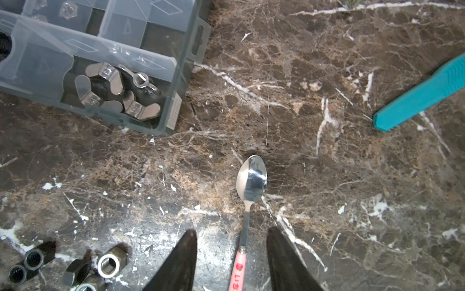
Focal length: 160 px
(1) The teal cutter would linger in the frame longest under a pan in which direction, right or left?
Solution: right
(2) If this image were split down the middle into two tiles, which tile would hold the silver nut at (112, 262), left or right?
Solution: left
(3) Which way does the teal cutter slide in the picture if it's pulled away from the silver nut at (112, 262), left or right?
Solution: right
